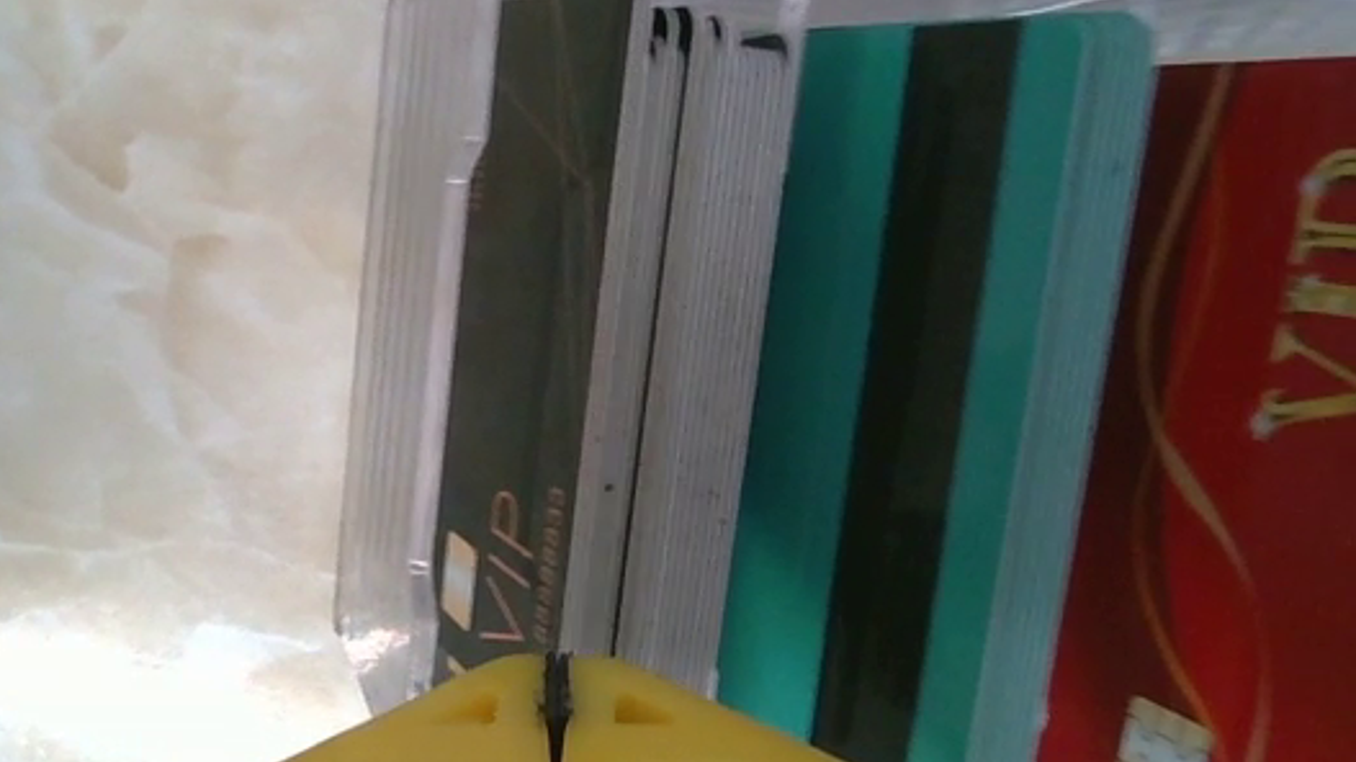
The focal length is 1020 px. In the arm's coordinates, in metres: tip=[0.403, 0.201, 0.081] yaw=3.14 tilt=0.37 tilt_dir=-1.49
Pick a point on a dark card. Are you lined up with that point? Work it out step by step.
Dark card: pixel (533, 343)
Where the gripper would land: (563, 657)
Gap right in the picture ≈ -0.004 m
Gap up in the picture ≈ 0.032 m
Picture right, in the arm's axes = (cos(yaw), sin(yaw)) = (cos(3.14), sin(3.14)) = (-1.000, 0.002)
Picture up, in the arm's axes = (-sin(yaw), cos(yaw)) = (-0.002, -1.000)
Move = gap right · picture right + gap up · picture up = -0.004 · (-1.000, 0.002) + 0.032 · (-0.002, -1.000) = (0.004, -0.032) m
Target = tip + move = (0.403, 0.201) + (0.004, -0.032) = (0.407, 0.169) m
Distance to move = √(0.004² + (-0.032)²) = 0.032 m
Lined up (within 0.02 m)? 0.032 ≥ 0.02, so no
